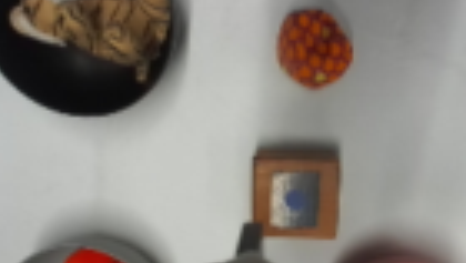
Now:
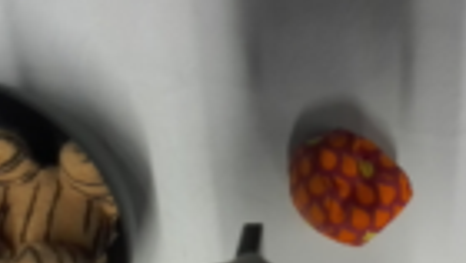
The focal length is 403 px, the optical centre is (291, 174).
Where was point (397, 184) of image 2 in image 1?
[343, 45]
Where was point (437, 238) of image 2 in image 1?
[368, 108]
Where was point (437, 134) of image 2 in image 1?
[379, 34]
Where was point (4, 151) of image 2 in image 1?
out of view
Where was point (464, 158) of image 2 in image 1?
[394, 54]
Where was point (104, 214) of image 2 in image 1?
[156, 36]
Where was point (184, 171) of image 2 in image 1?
[211, 24]
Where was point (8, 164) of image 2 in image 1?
out of view
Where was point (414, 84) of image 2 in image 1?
out of view
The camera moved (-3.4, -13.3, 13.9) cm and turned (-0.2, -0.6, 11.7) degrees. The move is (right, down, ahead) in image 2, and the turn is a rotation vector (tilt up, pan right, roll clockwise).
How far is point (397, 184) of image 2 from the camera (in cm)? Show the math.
Same point in image 1: (343, 45)
Lens distortion: small
With the camera's turn undone = (343, 45) rotated by (0.2, 0.6, -11.7) degrees = (320, 35)
Disparity in y = 35 - 184 = -149 px
Pixels from centre = 35 - 174 = -139 px
Depth = (focal length · move down - pixels from centre · move ahead) / disparity = (403 · (-13.3) - (-139) · 13.9) / (-149) = (-5359.9 - (-1932.1)) / (-149) = -3427.8 / (-149) = 23.0 cm
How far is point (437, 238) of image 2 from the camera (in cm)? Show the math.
Same point in image 1: (368, 108)
Lens distortion: small
With the camera's turn undone = (368, 108) rotated by (0.2, 0.6, -11.7) degrees = (357, 92)
Disparity in y = 92 - 238 = -146 px
Pixels from centre = 92 - 174 = -82 px
Depth = (focal length · move down - pixels from centre · move ahead) / disparity = (403 · (-13.3) - (-82) · 13.9) / (-146) = (-5359.9 - (-1139.8)) / (-146) = -4220.1 / (-146) = 28.9 cm
